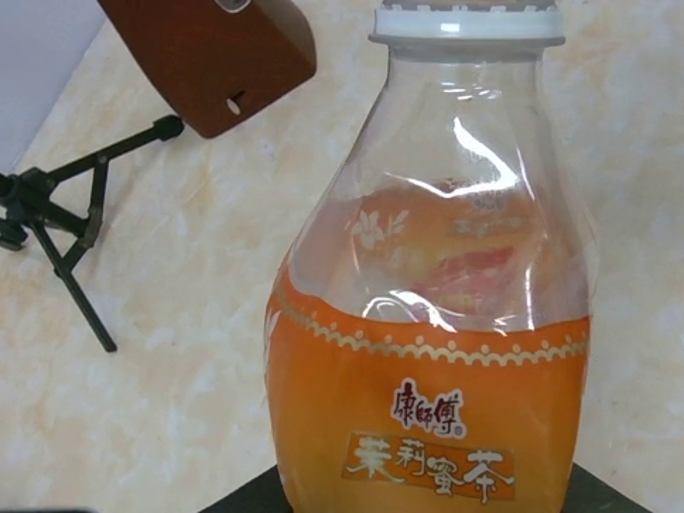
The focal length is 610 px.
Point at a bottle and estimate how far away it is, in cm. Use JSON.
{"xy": [427, 331], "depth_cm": 7.9}
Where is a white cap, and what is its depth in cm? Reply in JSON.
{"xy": [431, 26], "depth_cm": 8.7}
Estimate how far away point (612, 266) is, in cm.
30.2
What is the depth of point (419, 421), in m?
0.08
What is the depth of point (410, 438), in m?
0.08
